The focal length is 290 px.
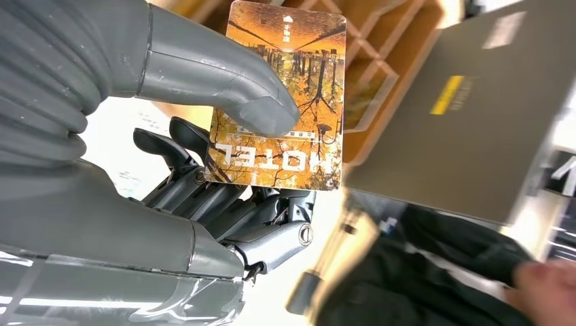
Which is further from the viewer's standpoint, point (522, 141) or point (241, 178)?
point (522, 141)

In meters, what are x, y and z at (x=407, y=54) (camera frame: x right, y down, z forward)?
(0.119, -0.111, 0.287)

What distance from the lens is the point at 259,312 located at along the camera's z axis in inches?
16.62

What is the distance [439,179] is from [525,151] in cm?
8.8

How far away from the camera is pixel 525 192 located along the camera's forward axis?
272 mm

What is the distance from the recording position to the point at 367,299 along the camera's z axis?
0.538 metres

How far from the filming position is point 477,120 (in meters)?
0.363

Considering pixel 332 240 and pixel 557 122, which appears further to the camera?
pixel 332 240

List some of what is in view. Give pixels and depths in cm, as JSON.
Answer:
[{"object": "dark jacket", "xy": [435, 271], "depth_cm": 58.8}, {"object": "orange printed HOTEL card", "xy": [312, 92], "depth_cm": 13.2}]

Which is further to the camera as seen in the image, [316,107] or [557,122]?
[557,122]

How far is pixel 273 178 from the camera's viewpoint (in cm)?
12.6

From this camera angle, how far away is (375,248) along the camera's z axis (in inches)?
24.66

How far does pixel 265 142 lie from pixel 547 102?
0.342 m

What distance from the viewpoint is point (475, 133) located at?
353 mm

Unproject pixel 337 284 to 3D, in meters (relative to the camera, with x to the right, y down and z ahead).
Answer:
(0.098, 0.228, 0.562)

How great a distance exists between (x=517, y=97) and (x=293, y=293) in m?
0.409

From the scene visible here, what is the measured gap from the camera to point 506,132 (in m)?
0.322

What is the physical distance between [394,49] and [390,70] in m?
0.050
